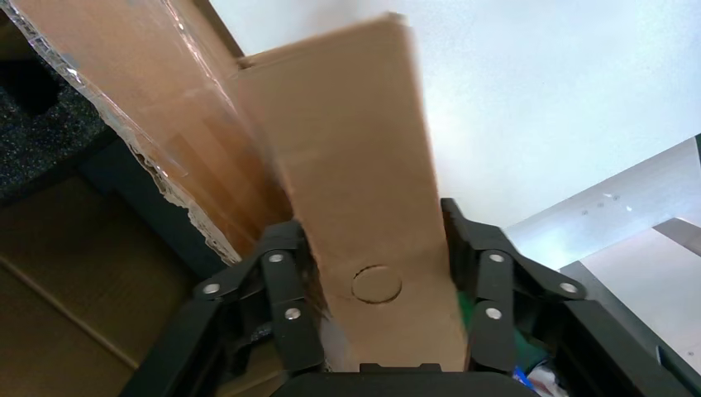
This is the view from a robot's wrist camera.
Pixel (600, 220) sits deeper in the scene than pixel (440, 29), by 0.561 meters.
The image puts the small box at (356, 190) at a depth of 0.126 meters.
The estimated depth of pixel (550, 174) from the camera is 0.399 meters.
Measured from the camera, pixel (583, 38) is 0.339 meters away.
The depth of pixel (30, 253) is 0.377 meters.
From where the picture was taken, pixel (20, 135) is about 0.329 meters away.
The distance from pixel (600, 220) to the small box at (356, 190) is 0.982 meters.
